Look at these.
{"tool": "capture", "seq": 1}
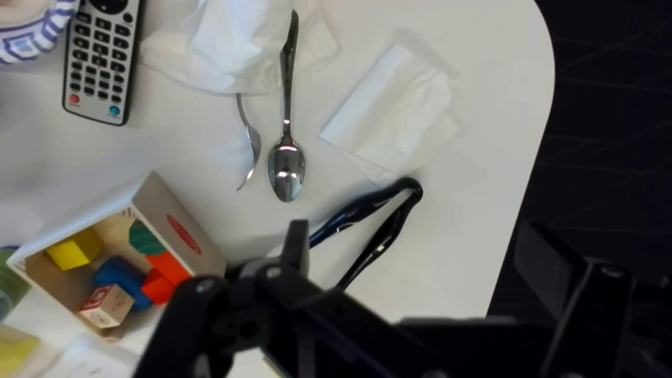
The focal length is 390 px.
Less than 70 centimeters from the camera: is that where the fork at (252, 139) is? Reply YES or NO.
YES

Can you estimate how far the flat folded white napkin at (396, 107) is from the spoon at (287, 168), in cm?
12.2

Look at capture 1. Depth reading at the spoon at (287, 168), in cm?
37.3

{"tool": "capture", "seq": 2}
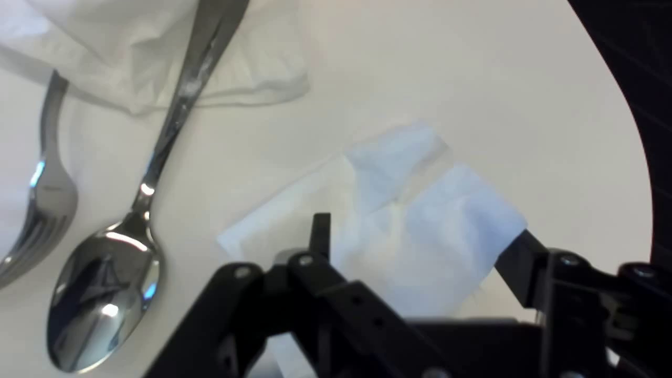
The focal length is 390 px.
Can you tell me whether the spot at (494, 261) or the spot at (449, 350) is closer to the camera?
spot at (449, 350)

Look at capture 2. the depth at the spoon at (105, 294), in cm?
15.0

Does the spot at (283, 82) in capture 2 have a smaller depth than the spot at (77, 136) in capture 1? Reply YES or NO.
YES

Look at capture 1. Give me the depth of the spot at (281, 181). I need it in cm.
37.6

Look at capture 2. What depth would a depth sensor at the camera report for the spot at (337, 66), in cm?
17.9

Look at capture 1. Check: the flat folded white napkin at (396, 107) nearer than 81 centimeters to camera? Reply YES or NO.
YES

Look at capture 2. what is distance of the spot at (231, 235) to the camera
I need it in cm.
17.8

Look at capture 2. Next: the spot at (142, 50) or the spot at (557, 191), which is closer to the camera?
spot at (142, 50)

